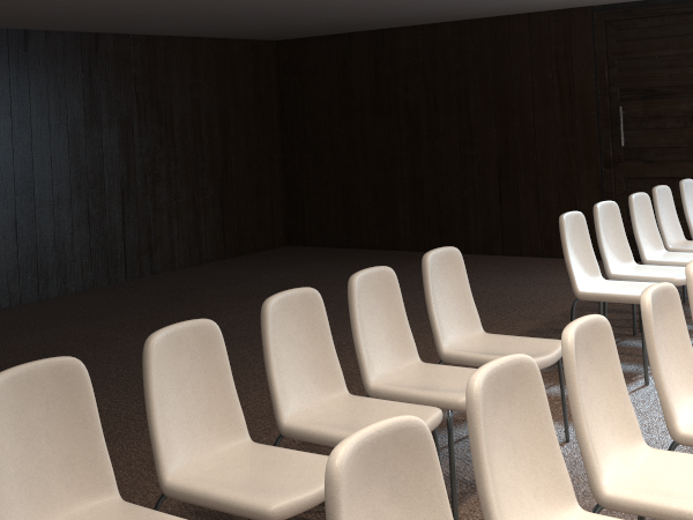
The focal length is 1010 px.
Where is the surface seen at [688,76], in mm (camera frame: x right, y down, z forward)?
(3134, -1681, 9371)

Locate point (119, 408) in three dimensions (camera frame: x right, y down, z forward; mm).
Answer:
(-1248, 805, 5676)

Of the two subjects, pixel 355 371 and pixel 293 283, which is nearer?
pixel 355 371

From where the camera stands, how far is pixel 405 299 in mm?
8489

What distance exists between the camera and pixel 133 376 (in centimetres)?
636

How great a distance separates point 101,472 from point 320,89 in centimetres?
899

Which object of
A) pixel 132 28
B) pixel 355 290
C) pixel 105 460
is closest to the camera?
pixel 105 460

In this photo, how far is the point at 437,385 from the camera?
4.20m

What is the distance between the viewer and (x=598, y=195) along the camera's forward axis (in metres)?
9.99

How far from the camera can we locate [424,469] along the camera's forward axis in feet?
7.59

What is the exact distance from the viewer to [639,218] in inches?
282

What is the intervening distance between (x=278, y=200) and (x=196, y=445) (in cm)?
879

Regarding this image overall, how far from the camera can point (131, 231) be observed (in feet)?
33.1

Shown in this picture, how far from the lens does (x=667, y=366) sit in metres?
3.69

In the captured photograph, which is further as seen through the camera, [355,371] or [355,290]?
[355,371]

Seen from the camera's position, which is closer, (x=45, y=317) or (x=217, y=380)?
(x=217, y=380)

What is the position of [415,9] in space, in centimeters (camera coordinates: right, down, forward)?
(64, -227, 910)

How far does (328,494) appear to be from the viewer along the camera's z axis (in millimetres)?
2056

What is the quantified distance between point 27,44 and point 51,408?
6.69 metres

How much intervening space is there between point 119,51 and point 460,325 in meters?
6.09

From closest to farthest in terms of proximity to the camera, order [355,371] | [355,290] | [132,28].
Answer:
[355,290] → [355,371] → [132,28]

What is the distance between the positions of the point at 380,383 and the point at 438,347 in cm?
56

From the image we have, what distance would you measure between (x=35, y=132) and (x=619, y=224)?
5190 millimetres
